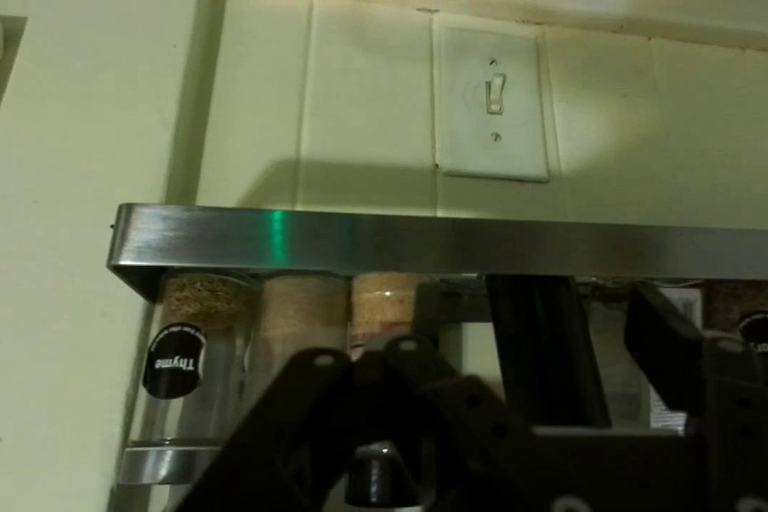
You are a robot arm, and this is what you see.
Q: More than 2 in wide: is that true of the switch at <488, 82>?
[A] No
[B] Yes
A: [B]
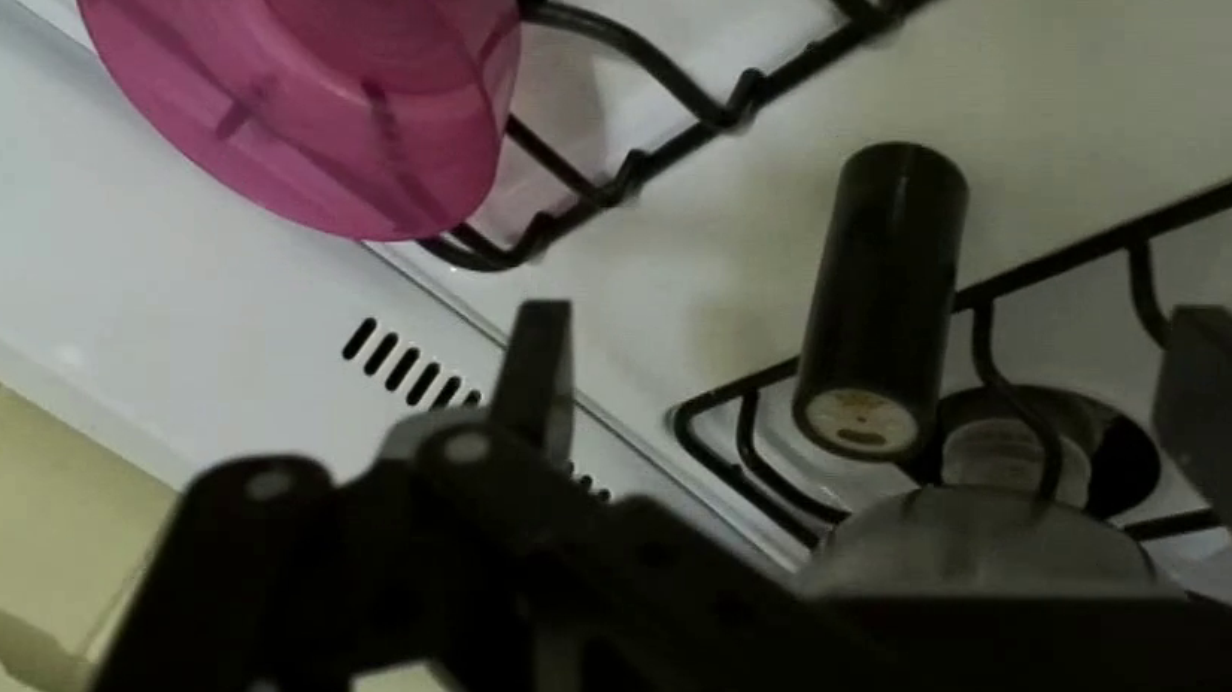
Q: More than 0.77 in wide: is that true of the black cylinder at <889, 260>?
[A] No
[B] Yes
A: [B]
